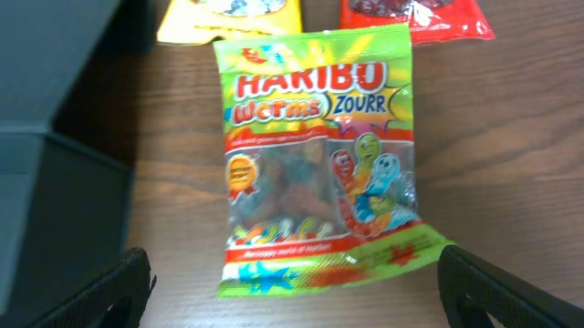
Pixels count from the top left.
**The distance from the gripper fingertips to the Haribo packet at 329,230 is what, in cm?**
9.3 cm

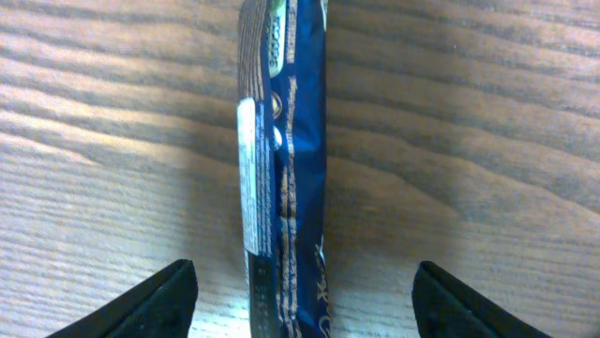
**The distance from the gripper fingertips to the thin blue packet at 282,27 is what, in cm?**
7.3 cm

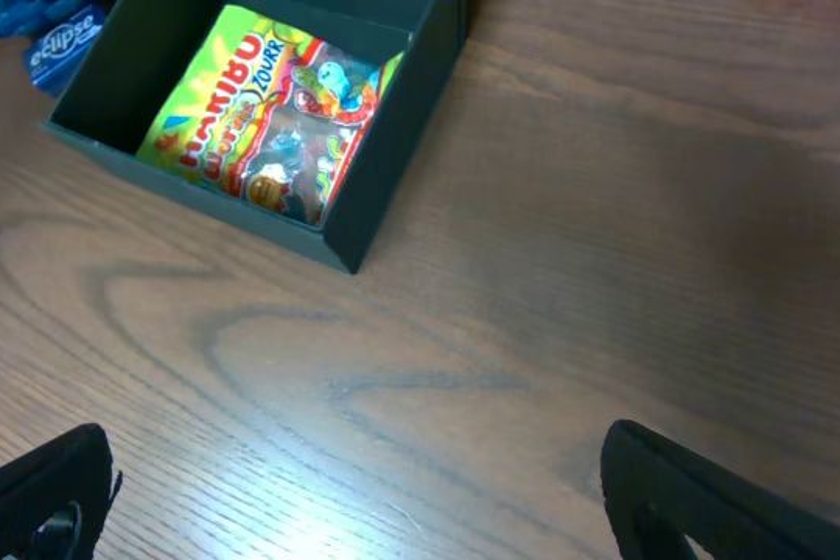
**The distance from the gripper fingertips to the Haribo packet at 265,117 is what, in cm?**
29.1 cm

